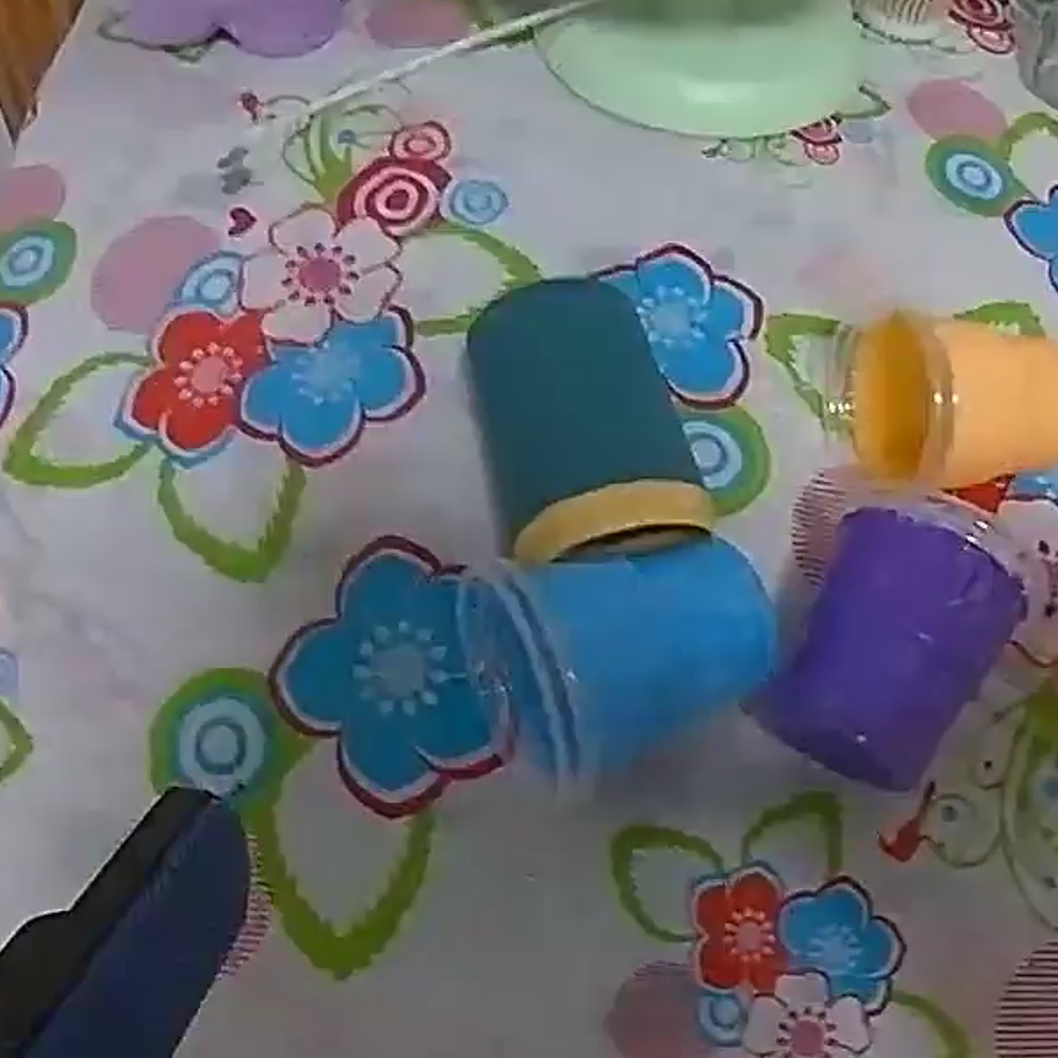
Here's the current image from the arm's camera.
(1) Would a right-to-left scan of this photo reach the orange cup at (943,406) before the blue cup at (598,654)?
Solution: yes
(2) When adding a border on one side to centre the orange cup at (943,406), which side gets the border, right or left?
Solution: right
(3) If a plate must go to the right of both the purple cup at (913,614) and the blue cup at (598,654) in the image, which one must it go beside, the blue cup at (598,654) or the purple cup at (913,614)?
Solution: the purple cup
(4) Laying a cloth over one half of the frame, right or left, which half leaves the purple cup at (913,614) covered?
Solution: right
